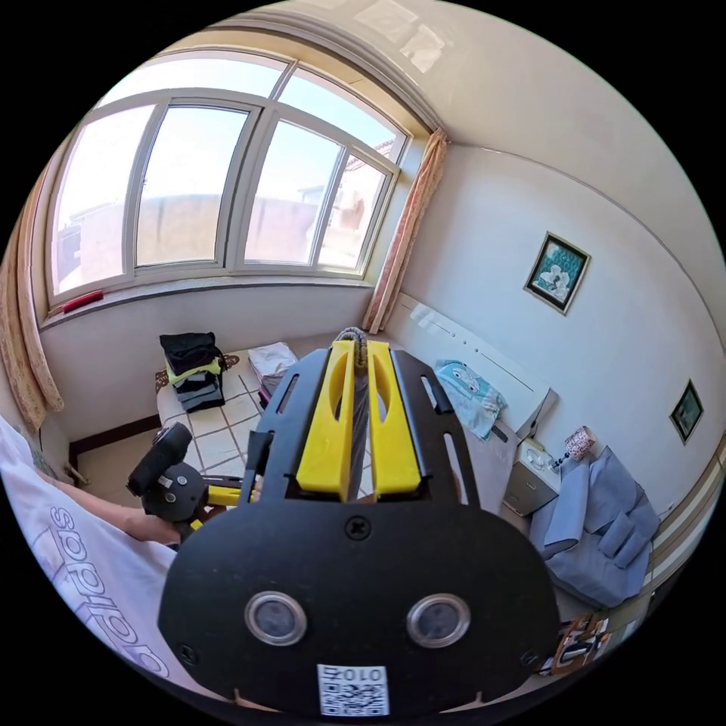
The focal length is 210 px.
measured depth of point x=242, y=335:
1.335 m
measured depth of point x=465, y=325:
1.875 m
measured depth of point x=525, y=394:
1.569 m
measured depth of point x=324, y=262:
1.772 m
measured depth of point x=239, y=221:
1.015 m
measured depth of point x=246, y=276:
1.262 m
